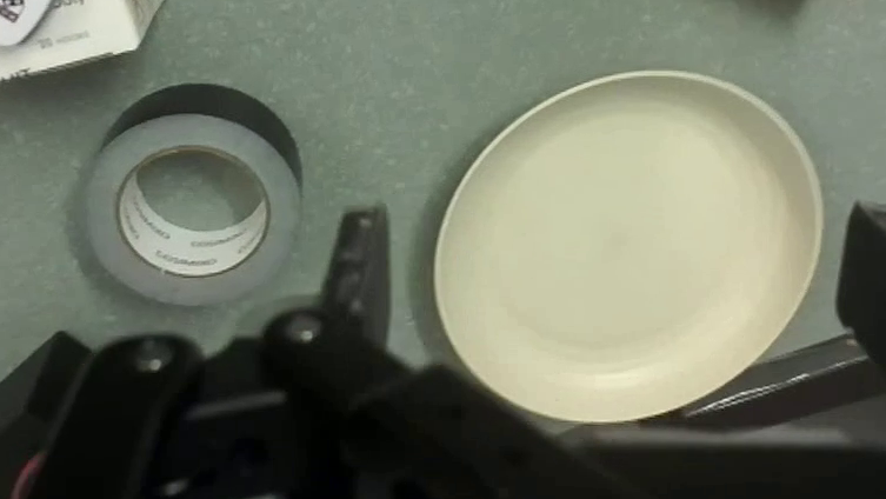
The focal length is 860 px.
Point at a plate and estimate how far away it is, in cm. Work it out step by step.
Pixel: (627, 238)
Edge pixels: (461, 357), (795, 134)
Size in pixels = √((795 − 461)² + (357 − 134)²) = 402 px
Physical size ≈ 25.5 cm
Distance = focal length × physical size / size in pixels = 860 × 25.5 / 402 = 54.6 cm
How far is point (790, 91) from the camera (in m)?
0.567
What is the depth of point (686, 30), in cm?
53.7
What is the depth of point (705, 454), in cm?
9.5
